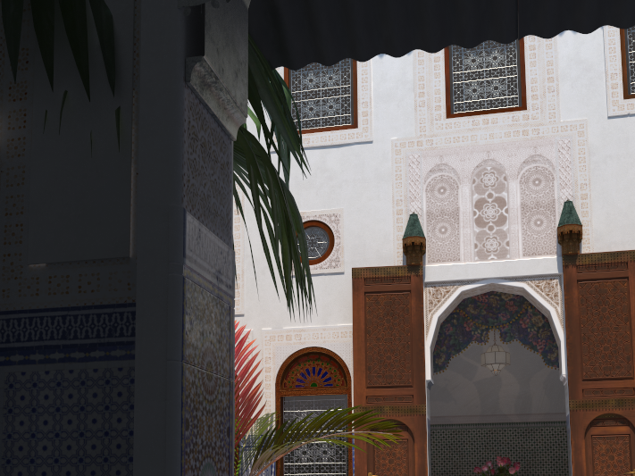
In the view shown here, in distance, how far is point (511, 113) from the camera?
6.63 meters

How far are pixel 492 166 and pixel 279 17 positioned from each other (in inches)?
167

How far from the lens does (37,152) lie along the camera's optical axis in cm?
194

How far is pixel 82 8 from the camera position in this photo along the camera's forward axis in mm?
1981

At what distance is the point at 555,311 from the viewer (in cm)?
606

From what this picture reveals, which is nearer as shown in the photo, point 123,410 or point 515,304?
point 123,410

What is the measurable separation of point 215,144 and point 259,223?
0.27 meters

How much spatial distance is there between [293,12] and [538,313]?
443 centimetres

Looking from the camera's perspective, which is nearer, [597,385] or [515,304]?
[597,385]

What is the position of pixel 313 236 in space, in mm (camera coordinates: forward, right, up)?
(9211, -50, 10)

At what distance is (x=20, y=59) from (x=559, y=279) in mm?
4917

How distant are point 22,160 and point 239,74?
0.58 m

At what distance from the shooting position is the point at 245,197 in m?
6.97

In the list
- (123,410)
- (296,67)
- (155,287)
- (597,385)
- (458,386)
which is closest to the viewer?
(155,287)

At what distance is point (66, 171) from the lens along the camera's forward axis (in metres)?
1.90

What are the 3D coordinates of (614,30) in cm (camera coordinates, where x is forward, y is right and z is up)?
(664, 237, 162)

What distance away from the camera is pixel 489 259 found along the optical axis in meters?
6.31

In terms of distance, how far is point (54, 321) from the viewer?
5.93 ft

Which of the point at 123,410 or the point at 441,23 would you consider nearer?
the point at 123,410

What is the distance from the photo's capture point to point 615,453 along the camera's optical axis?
5598 millimetres

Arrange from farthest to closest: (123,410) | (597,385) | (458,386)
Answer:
(458,386) → (597,385) → (123,410)

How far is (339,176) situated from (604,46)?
233 cm

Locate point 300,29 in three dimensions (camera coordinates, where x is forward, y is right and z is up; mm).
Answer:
(2619, -51, 634)
